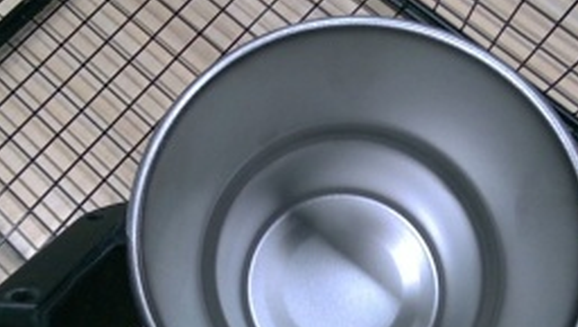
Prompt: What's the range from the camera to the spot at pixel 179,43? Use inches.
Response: 7.8

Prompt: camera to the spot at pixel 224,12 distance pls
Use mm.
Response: 201

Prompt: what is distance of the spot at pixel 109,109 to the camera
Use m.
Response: 0.192

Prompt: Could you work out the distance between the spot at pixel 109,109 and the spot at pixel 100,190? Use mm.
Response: 32

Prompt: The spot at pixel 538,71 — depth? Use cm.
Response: 18.7

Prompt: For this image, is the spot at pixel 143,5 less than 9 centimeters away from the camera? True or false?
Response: False

